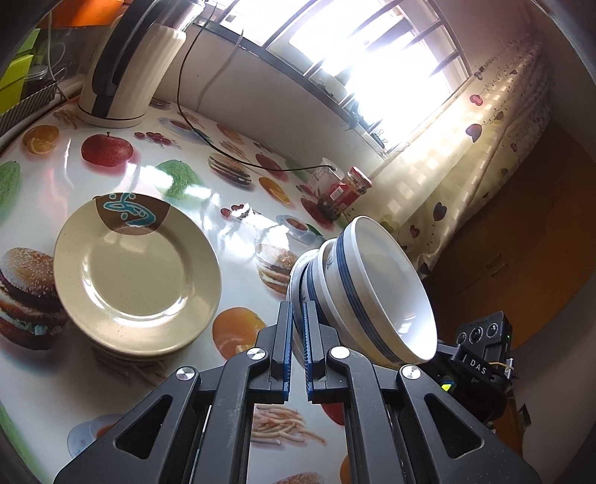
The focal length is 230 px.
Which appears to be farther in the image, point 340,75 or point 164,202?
point 340,75

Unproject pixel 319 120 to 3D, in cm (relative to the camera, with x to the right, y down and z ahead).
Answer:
(6.7, -37.1, 57.7)

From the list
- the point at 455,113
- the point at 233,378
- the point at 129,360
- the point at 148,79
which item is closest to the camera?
the point at 233,378

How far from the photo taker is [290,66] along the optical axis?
1.443 feet

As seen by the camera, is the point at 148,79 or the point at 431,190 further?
the point at 431,190

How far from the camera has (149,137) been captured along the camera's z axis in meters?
0.29

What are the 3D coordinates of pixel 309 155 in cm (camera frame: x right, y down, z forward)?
(4.1, -29.2, 66.2)

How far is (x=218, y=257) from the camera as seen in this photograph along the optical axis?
0.25 m

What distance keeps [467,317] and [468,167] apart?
0.69 metres

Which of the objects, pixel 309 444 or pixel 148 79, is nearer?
pixel 309 444

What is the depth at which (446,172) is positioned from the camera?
565 millimetres

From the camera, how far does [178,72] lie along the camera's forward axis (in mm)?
362

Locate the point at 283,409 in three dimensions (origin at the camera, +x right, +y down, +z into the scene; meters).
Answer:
(-0.012, 0.154, 0.182)

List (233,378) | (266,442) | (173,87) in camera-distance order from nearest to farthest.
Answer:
(233,378) < (266,442) < (173,87)

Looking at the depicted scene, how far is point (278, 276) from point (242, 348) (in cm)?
12.1

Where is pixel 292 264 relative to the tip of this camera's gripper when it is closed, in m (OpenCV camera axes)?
(-0.005, -0.014, 0.212)

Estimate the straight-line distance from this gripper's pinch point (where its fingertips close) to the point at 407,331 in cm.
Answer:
10.0

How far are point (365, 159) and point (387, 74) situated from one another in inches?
12.35

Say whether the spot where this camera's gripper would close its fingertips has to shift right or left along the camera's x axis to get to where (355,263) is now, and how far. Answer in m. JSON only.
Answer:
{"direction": "right", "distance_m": 0.030}

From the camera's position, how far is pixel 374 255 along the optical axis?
0.17 m

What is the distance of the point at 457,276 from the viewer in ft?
3.00

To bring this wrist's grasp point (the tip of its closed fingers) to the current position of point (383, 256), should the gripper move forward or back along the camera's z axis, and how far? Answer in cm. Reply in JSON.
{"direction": "forward", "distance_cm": 4.5}

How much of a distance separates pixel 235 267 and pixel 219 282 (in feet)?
0.22

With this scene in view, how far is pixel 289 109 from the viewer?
0.53 metres

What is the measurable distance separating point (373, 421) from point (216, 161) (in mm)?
427

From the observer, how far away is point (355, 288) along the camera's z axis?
0.358ft

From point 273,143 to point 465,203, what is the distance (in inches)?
23.83
